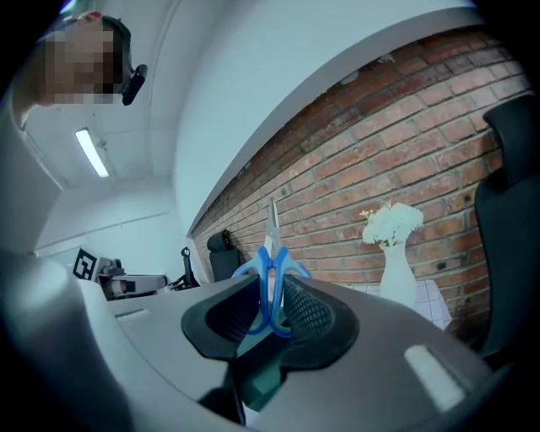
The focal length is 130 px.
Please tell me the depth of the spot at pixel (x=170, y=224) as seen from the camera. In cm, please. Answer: 259.1 cm.
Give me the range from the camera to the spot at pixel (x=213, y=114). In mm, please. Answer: Somewhere near 624 mm.
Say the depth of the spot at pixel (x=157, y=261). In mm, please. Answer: The camera is 2175 mm from the spot at pixel (x=157, y=261).
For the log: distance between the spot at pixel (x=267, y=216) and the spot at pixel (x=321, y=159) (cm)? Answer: Straight line: 39.1 cm.
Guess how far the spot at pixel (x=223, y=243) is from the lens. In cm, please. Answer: About 94.5 cm.
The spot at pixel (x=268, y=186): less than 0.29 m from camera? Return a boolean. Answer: False
